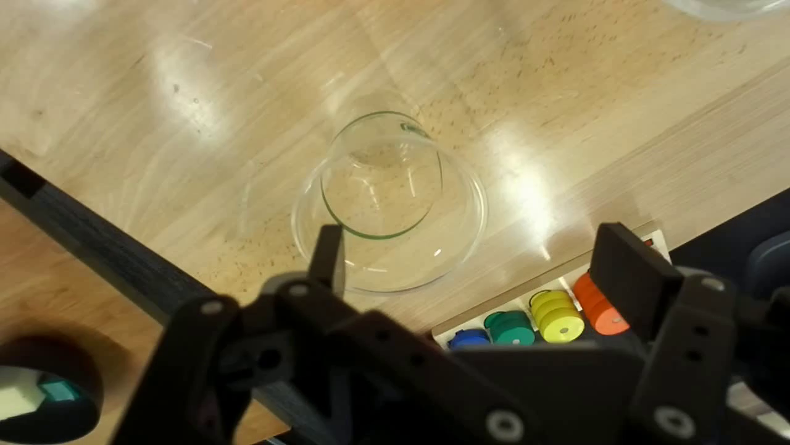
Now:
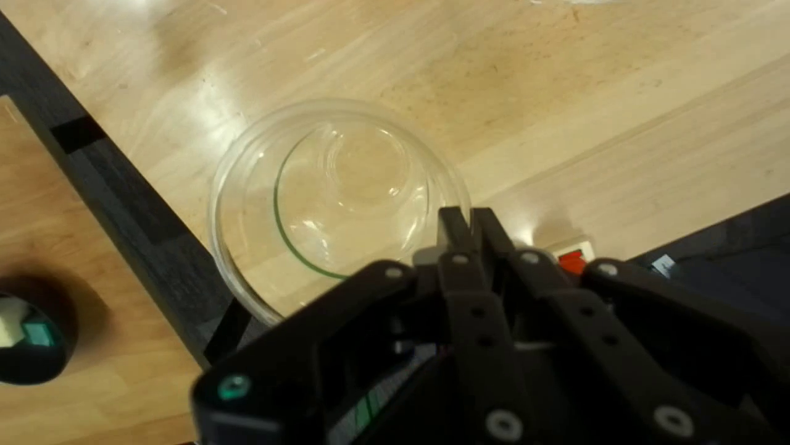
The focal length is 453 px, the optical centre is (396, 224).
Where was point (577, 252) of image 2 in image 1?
[649, 241]
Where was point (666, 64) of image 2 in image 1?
[755, 24]
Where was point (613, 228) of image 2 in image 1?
[683, 210]
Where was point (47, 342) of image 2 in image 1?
[71, 397]
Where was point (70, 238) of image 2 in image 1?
[66, 291]
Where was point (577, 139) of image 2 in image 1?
[647, 125]
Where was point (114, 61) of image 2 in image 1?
[81, 128]
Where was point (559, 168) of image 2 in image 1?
[625, 159]
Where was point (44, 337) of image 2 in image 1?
[66, 392]
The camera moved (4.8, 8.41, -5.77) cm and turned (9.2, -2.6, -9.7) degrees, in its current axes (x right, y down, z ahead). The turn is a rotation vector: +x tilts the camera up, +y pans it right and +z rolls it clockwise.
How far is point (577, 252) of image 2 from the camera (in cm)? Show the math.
Same point in image 1: (649, 241)
Lens distortion: small
With the camera's turn undone = (649, 241) rotated by (-9.2, 2.6, 9.7) degrees = (671, 363)
Parallax in y = 363 - 252 = 111 px
Pixels from centre = 363 - 224 = 139 px
Depth = (focal length * move down - pixels from centre * move ahead) / parallax = (453 * 8.41 - 139 * (-5.77)) / 111 = (3809.73 - (-802.03)) / 111 = 4611.76 / 111 = 41.5 cm
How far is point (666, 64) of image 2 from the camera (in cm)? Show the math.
Same point in image 1: (755, 24)
Lens distortion: small
With the camera's turn undone = (755, 24) rotated by (-9.2, 2.6, 9.7) degrees = (795, 163)
Parallax in x = 795 - 666 = 129 px
Pixels from centre = 795 - 396 = 399 px
Depth = (focal length * move right - pixels from centre * move ahead) / parallax = (453 * 4.8 - 399 * (-5.77)) / 129 = (2174.4 - (-2302.23)) / 129 = 4476.63 / 129 = 34.7 cm
